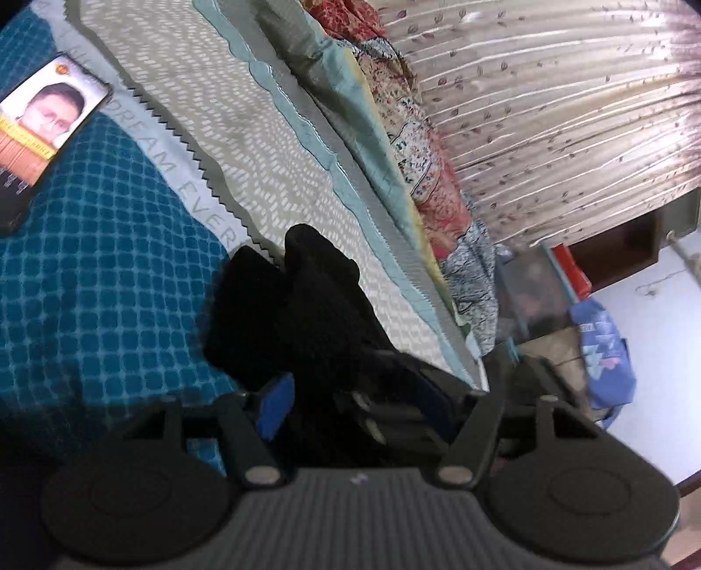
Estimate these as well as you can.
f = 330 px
Quick one: depth of point column 368, row 21?
71.2 centimetres
dist point column 139, row 377 to point column 623, row 262?
263.0 centimetres
Does point column 225, row 66 fall at a range of less than 20 centimetres from the camera?
no
Which is at less depth: point column 305, row 87 or point column 623, row 262?
point column 305, row 87
Estimate the distance between the camera and point column 481, row 106.
118.3 centimetres
Compute the depth of point column 139, row 377 in camera coordinates.
14.5 centimetres
What's the 3D distance point column 368, row 21 to point column 305, row 87?
41.4 centimetres
